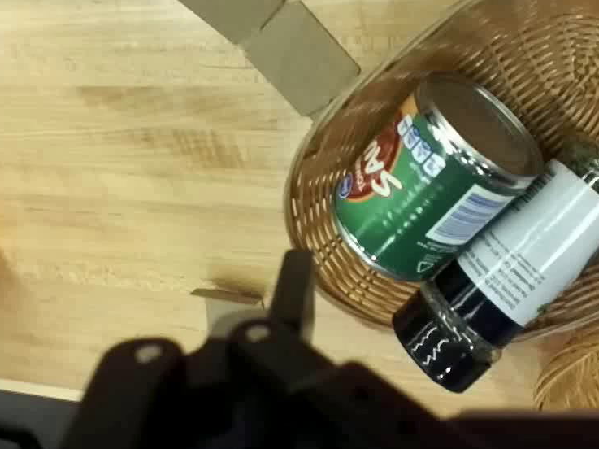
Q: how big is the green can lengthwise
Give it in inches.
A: 3.8 inches
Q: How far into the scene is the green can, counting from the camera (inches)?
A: 9.8 inches
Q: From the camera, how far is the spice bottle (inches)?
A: 10.1 inches
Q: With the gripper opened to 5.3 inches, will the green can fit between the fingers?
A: Yes
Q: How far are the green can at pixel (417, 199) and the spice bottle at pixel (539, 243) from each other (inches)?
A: 2.3 inches
